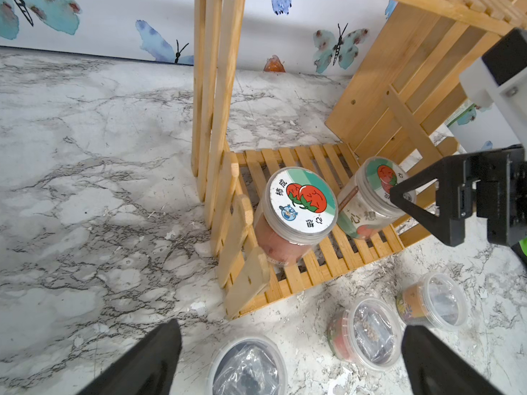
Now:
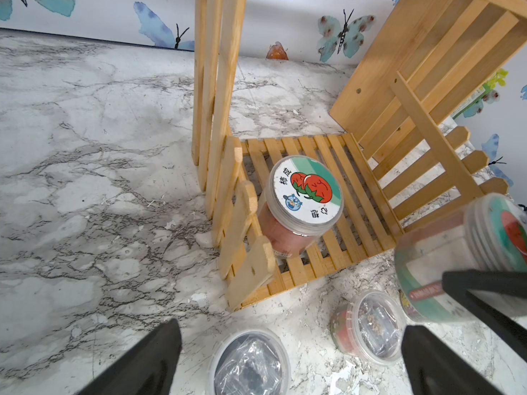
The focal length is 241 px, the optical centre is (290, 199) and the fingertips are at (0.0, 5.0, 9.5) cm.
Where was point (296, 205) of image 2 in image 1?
[291, 216]
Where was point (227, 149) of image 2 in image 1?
[225, 163]
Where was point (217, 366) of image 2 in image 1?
[215, 373]
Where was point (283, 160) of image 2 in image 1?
[279, 171]
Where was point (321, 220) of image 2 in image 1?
[316, 230]
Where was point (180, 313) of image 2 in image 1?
[179, 322]
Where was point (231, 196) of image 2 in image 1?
[229, 207]
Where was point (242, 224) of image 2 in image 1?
[239, 235]
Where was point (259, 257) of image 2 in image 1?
[255, 267]
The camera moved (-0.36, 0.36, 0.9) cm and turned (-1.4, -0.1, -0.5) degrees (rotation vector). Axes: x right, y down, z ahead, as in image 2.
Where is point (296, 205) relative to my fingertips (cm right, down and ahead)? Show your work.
Match in image 1: (291, 216)
Lens distortion: small
Corrected for the turn = (291, 216) rotated by (1.4, 0.1, 0.5) degrees = (291, 210)
Parallax in x = 291 − 296 = -5 px, too small to triangulate
Depth by eye ≈ 22.8 cm
Right of the camera = (x − centre x) × depth ÷ focal length = (296 − 290) × 22.8 ÷ 241 = 0.6 cm
Down from the camera = (y − centre y) × depth ÷ focal length = (205 − 199) × 22.8 ÷ 241 = 0.6 cm
Offset = (right, down, depth) − fingertips = (0.6, 0.6, 22.8) − (0.0, 5.0, 9.5) = (0.6, -4.4, 13.3) cm
Would the fingertips close on that exact spot? no
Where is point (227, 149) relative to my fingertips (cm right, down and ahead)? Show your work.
Match in image 1: (225, 163)
Lens distortion: small
Corrected for the turn = (225, 163) rotated by (1.4, 0.1, 0.5) degrees = (226, 156)
Parallax in y = 156 − 149 = 7 px, too small to triangulate
Depth by eye ≈ 17.2 cm
Right of the camera ≈ -4.5 cm
Down from the camera ≈ -3.4 cm
Offset = (right, down, depth) − fingertips = (-4.5, -3.4, 17.2) − (0.0, 5.0, 9.5) = (-4.5, -8.4, 7.7) cm
Would the fingertips close on that exact spot? no
